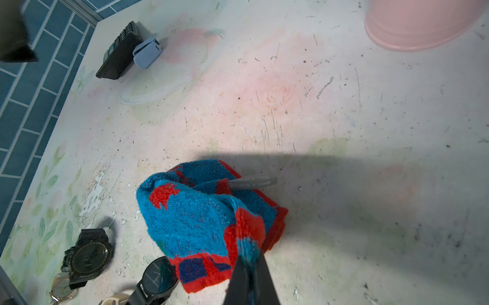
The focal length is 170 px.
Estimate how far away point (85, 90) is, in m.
0.481
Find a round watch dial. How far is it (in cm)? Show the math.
Location: (89, 258)
Edge pixels: (82, 246), (96, 268)
Size in the image = √((96 − 82)² + (268 − 246)²) = 26 px
Physical size ≈ 3.8 cm
Depth = focal length × physical size ÷ size in the image = 170 × 3.8 ÷ 26 = 24.8 cm
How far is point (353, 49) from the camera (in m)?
0.198
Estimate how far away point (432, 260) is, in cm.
13.0
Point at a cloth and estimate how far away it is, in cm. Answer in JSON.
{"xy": [209, 224], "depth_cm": 12.2}
